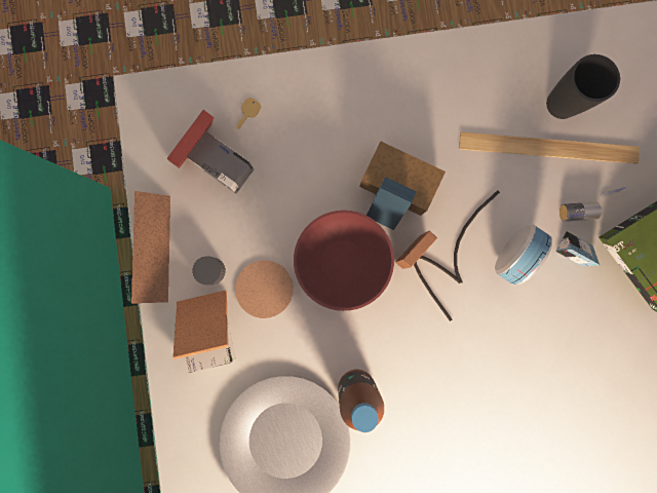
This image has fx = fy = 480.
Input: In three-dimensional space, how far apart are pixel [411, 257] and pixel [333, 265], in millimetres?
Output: 126 millimetres
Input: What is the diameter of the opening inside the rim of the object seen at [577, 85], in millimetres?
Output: 58 millimetres
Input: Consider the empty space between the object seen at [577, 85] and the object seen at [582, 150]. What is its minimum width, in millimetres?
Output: 33 millimetres
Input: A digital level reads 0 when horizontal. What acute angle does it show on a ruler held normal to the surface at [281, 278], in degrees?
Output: 90 deg
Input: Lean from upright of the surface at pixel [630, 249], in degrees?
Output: 72 deg
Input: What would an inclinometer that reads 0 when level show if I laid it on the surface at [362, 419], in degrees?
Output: 0 deg
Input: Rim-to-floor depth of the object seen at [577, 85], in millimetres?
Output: 86 millimetres
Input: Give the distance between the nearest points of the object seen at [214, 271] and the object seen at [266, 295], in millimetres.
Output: 20 millimetres
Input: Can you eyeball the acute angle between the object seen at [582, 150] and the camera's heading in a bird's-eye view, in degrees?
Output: 85 deg
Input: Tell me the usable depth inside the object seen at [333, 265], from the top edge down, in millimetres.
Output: 57 millimetres
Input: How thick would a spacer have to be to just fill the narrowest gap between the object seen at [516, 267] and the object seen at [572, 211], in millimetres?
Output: 50 millimetres
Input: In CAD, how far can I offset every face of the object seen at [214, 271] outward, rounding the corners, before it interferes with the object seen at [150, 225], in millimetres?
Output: 44 millimetres
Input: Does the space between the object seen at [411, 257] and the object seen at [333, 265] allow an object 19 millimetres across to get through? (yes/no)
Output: No
